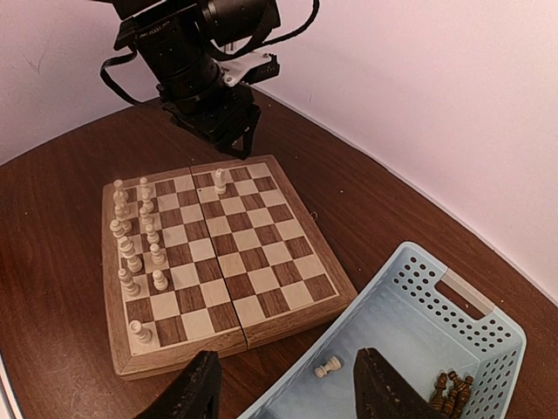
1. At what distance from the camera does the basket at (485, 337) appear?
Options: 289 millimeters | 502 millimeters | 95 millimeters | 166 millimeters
289 millimeters
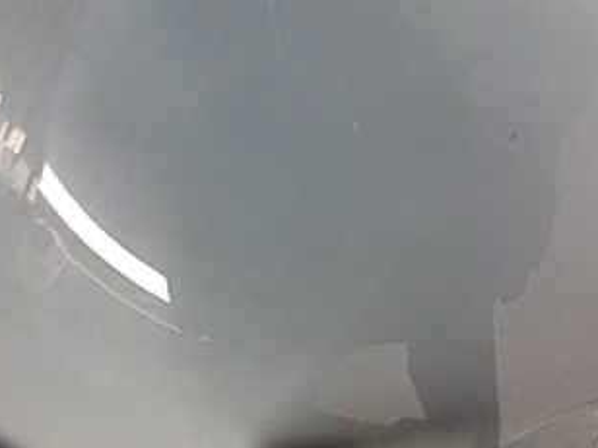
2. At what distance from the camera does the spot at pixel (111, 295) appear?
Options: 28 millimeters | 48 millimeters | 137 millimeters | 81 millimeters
81 millimeters
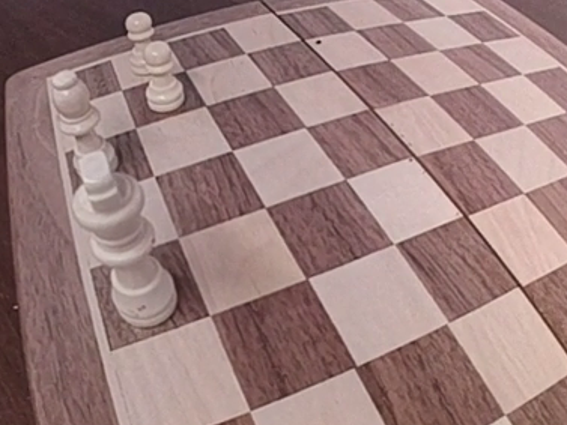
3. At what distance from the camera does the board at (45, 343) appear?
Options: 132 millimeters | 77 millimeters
132 millimeters
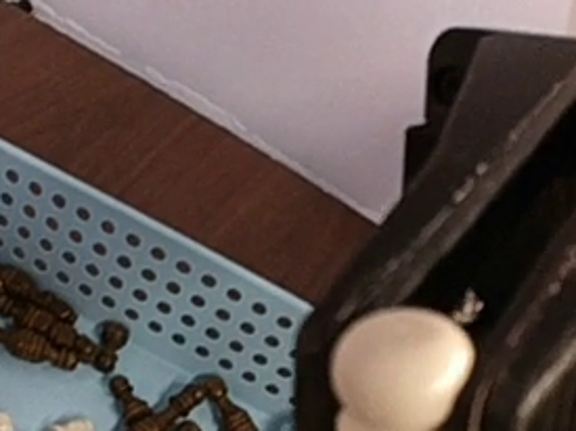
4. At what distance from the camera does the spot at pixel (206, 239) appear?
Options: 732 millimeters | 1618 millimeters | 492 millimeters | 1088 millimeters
492 millimeters
